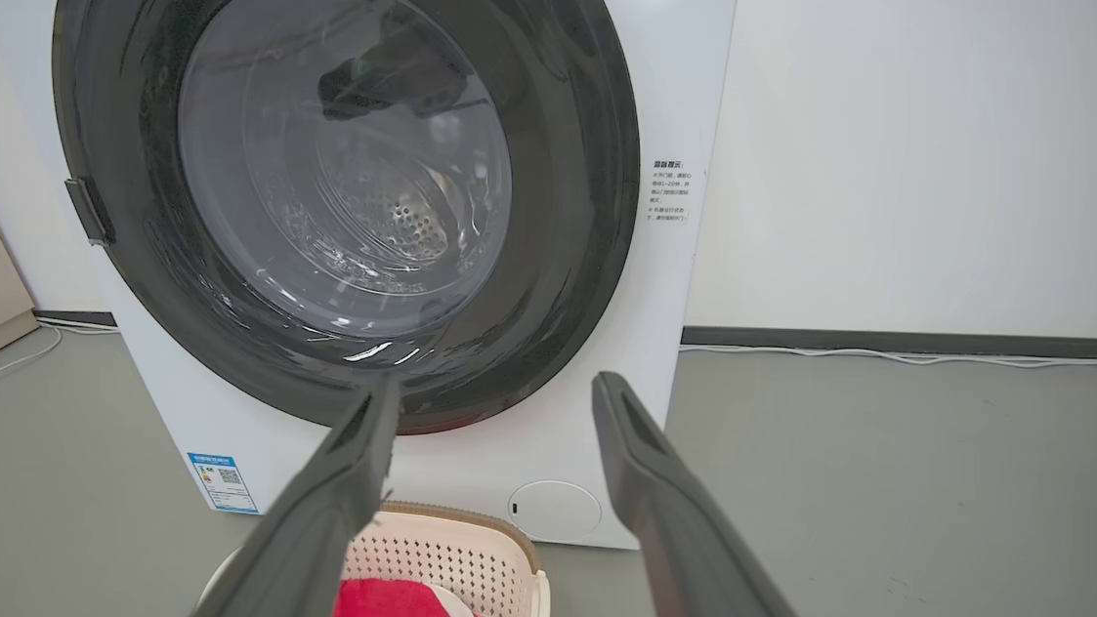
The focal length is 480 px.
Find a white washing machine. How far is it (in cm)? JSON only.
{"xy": [391, 137], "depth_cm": 42.6}
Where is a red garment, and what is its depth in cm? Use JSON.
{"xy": [391, 615], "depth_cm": 49.1}
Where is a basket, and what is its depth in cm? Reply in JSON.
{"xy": [455, 550], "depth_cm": 51.7}
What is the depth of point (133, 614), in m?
0.572
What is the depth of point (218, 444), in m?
0.597
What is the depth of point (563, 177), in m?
0.354
